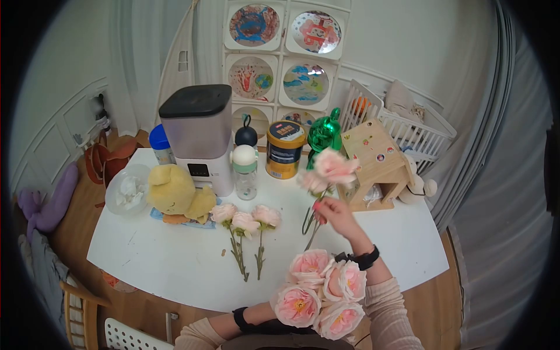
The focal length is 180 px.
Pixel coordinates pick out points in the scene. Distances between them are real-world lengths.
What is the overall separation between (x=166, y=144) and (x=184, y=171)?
0.428ft

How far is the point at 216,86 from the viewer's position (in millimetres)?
430

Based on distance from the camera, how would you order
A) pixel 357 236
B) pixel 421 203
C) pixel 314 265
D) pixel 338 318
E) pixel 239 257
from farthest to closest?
pixel 421 203 > pixel 239 257 > pixel 357 236 > pixel 314 265 > pixel 338 318

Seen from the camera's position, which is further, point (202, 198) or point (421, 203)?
point (421, 203)

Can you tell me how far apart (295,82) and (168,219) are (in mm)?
1419

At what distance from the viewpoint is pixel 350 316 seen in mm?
201

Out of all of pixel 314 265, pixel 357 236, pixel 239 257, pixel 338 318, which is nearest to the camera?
pixel 338 318

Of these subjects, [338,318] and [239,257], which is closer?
[338,318]

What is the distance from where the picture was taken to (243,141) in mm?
565

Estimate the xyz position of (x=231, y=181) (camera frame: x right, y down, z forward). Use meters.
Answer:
(-0.171, 0.032, 0.558)

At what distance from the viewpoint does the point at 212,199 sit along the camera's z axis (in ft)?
1.593

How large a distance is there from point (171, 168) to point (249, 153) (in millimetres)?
213

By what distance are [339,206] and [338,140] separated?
0.857 feet

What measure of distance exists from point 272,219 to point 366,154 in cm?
34.7

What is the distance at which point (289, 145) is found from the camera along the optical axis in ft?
1.806

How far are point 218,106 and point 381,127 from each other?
0.505 meters

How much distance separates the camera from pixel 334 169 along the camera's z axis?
0.996 ft

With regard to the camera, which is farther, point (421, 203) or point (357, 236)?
point (421, 203)

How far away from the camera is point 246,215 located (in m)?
0.472

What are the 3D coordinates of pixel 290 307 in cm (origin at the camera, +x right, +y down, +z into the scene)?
(0.9, 21.3, 22.2)

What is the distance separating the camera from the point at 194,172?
0.482 meters

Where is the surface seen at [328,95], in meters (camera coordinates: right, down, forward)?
(0.398, -0.689, 1.491)

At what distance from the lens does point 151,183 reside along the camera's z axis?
1.137ft
